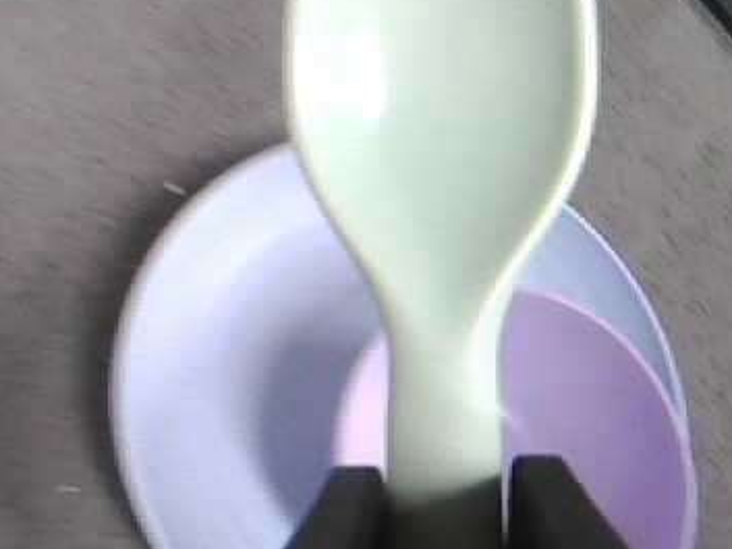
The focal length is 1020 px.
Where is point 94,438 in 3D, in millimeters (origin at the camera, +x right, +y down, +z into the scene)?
(-90, 55, 352)

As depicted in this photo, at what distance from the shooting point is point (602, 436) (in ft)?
1.307

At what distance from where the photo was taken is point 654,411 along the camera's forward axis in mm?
399

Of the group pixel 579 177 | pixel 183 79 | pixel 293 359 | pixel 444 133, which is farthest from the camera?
pixel 579 177

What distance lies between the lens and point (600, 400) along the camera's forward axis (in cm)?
40.5

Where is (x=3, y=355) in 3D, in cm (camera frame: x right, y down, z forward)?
(-12.0, 2.7, 35.5)

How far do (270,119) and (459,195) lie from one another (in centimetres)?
31.3

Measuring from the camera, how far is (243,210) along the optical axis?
0.385m

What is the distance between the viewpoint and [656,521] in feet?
1.227

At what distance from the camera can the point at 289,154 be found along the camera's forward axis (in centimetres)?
39.4

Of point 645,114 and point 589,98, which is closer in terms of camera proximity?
point 589,98

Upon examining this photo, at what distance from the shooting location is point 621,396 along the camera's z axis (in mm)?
405

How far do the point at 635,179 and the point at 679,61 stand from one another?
0.083 m

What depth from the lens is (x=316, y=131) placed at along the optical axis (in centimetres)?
12.3

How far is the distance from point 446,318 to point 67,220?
0.949 feet

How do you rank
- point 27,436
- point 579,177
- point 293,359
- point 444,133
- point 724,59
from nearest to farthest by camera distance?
point 444,133 → point 27,436 → point 293,359 → point 579,177 → point 724,59

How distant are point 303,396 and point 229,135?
112mm

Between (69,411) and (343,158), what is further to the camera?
(69,411)

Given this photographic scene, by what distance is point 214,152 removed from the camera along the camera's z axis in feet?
1.342

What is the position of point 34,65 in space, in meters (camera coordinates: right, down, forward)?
(-0.125, -0.080, 0.404)

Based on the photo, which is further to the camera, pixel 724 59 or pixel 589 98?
pixel 724 59

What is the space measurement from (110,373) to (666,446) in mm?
208

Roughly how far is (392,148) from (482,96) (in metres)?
0.012
